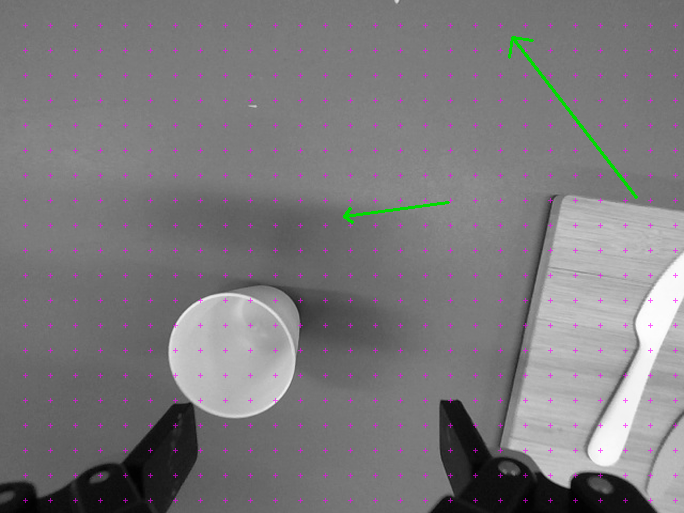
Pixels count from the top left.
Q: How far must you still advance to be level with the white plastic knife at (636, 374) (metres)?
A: 0.120 metres
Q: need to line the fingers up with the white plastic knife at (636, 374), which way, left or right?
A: right
